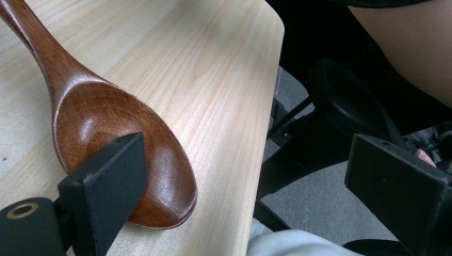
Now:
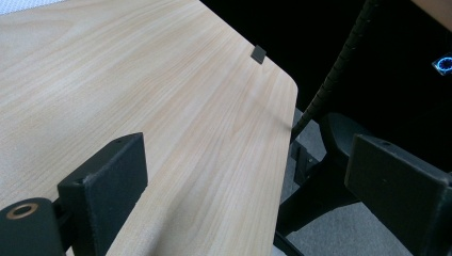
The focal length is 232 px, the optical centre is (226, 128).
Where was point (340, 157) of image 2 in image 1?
[334, 115]
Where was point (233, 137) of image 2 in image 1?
[194, 84]
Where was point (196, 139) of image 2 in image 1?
[129, 85]
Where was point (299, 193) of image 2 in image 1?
[278, 154]
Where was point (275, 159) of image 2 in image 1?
[254, 117]
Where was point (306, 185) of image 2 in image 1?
[287, 146]
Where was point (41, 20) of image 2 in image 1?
out of view
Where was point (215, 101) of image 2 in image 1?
[168, 30]
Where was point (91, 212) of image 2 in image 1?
on the gripper
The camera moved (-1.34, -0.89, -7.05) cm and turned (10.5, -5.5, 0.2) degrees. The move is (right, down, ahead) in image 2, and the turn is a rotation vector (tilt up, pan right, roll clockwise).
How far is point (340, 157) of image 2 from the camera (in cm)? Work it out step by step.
In image 1: (334, 115)
Lens distortion: small
Without the rotation = (334, 115) rotated by (-10.5, 5.5, -0.2) degrees = (363, 158)
Shift in x = 363 - 340 = 23 px
Pixels from centre = 363 - 226 = 137 px
Depth = (focal length · move right - pixels from centre · move ahead) / shift = (232 · (-1.34) - 137 · (-7.05)) / 23 = (-310.88 - (-965.85)) / 23 = 654.97 / 23 = 28.5 cm
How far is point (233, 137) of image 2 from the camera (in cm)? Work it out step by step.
In image 1: (194, 84)
Lens distortion: small
Without the rotation = (194, 84) rotated by (-10.5, 5.5, -0.2) degrees = (217, 127)
Shift in x = 217 - 233 = -16 px
Pixels from centre = 217 - 226 = -9 px
Depth = (focal length · move right - pixels from centre · move ahead) / shift = (232 · (-1.34) - (-9) · (-7.05)) / (-16) = (-310.88 - 63.45) / (-16) = -374.33 / (-16) = 23.4 cm
